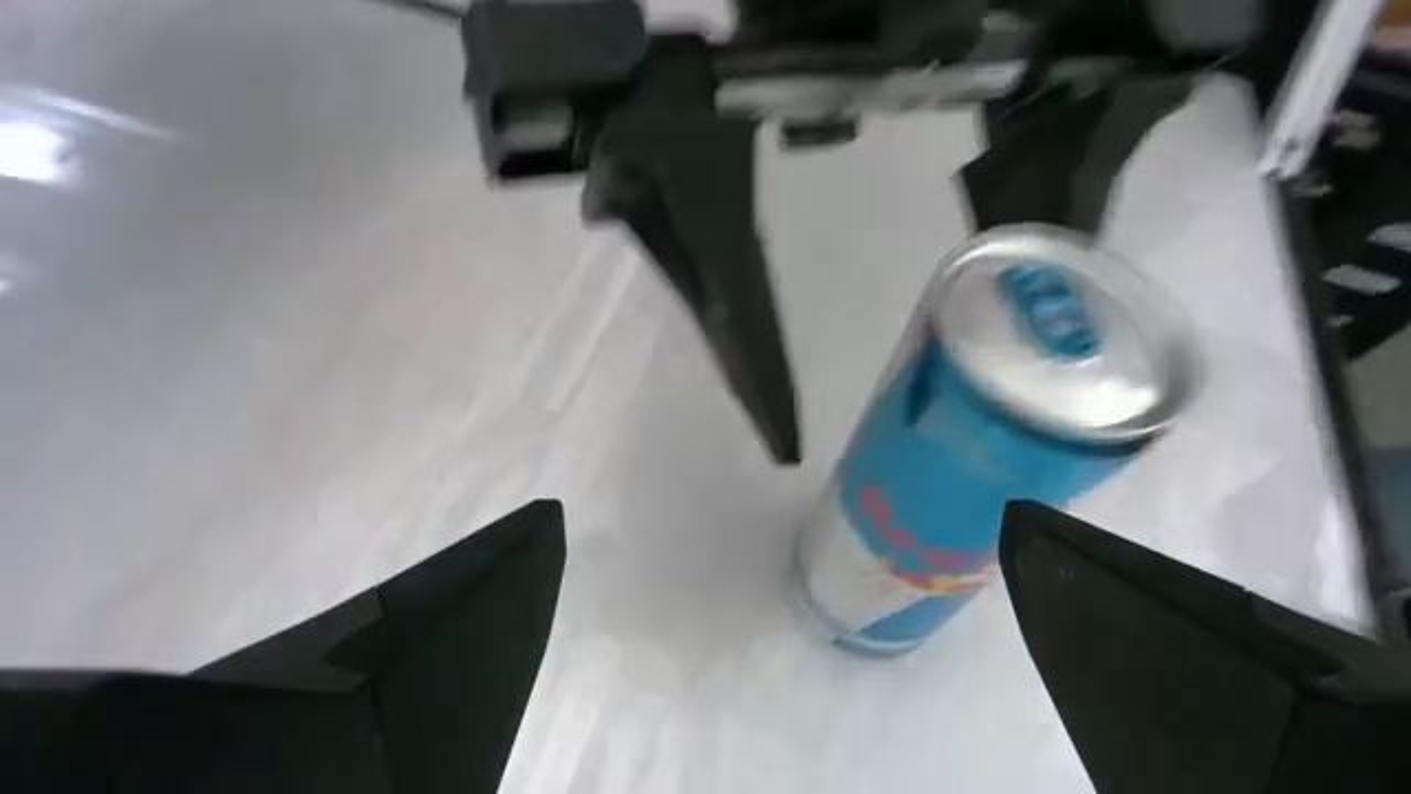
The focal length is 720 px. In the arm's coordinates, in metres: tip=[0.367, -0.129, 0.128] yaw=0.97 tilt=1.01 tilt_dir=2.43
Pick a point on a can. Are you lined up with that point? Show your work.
Can: pixel (968, 442)
Going straight down, the gripper lands at: (674, 732)
Gap right in the image ≈ 0.042 m
Gap up in the image ≈ 0.027 m
Image right, in the arm's axes = (cos(yaw), sin(yaw)) = (cos(0.97), sin(0.97)) = (0.565, 0.825)
Image up, in the arm's axes = (-sin(yaw), cos(yaw)) = (-0.825, 0.565)
Move = gap right × image right + gap up × image up = 0.042 × (0.565, 0.825) + 0.027 × (-0.825, 0.565) = (0.001, 0.050) m
Goal = tip + move = (0.367, -0.129) + (0.001, 0.050) = (0.368, -0.079) m
Distance to move = √(0.001² + 0.050²) = 0.050 m
Lined up (within 0.02 m)? 0.050 ≥ 0.02, so no
